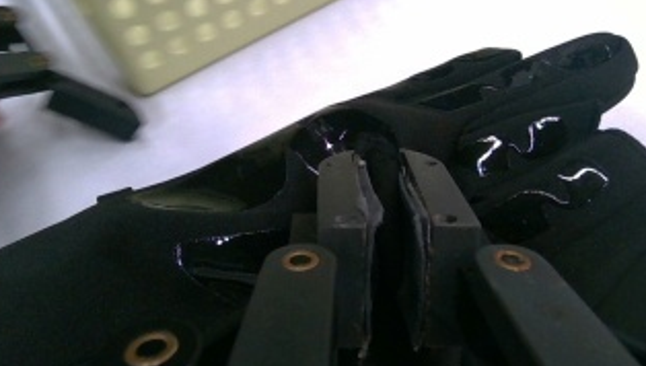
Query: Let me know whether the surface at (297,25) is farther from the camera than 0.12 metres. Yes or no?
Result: Yes
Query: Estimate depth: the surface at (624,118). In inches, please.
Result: Estimated at 8.1 inches.
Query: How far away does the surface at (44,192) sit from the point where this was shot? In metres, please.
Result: Maybe 0.210 metres.
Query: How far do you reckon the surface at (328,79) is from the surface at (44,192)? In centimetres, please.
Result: That's roughly 14.5 centimetres.
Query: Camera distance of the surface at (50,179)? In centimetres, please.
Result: Maybe 21.3 centimetres.
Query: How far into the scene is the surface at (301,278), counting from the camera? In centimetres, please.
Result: The depth is 6.8 centimetres.
